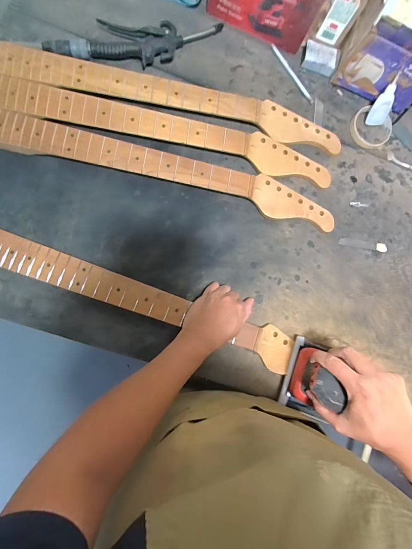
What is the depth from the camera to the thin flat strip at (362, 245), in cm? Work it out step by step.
Edges: (339, 240), (387, 249)
Physical size across the view: about 9.9 cm
Size in pixels = sqrt((387 - 339)^2 + (249 - 240)^2) = 49 px
Focal length: about 290 px
Depth = focal length * physical size / size in pixels = 290 * 9.9 / 49 = 58.6 cm
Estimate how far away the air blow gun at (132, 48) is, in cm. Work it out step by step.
Edges: (42, 48), (223, 24)
Physical size across the view: about 33.4 cm
Size in pixels = sqrt((223 - 42)^2 + (48 - 24)^2) = 183 px
Depth = focal length * physical size / size in pixels = 290 * 33.4 / 183 = 52.9 cm
